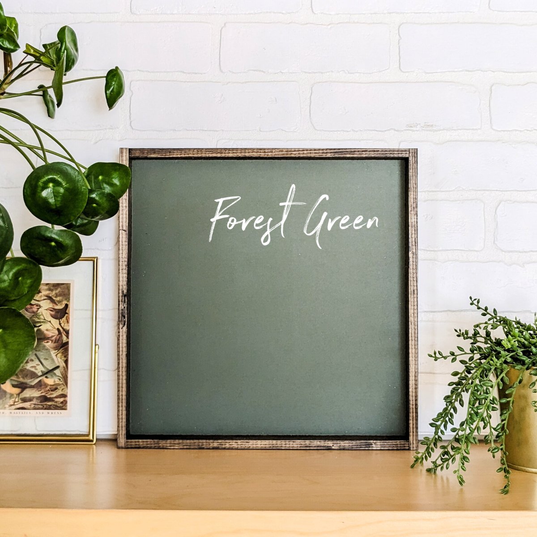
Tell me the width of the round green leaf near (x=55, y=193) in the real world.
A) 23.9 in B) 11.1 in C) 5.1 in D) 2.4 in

D

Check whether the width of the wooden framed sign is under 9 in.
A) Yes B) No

B

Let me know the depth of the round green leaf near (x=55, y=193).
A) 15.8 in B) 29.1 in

B

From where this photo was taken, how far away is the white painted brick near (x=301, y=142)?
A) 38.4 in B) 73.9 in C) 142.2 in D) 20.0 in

A

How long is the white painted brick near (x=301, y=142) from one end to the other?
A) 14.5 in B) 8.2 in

B

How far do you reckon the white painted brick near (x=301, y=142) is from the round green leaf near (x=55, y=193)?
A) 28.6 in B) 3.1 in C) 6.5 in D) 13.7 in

D

